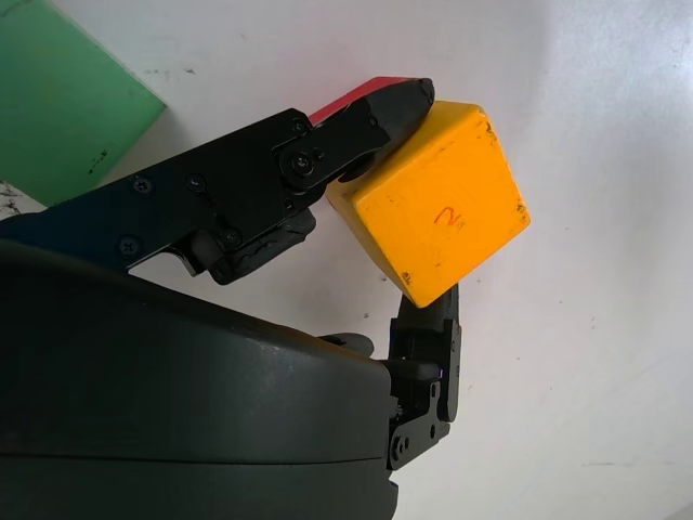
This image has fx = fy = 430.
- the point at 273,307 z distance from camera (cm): 23
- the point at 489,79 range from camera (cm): 23
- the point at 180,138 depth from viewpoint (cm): 18
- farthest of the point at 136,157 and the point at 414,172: point at 136,157
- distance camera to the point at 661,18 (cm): 26
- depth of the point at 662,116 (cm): 29
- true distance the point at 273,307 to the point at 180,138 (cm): 10
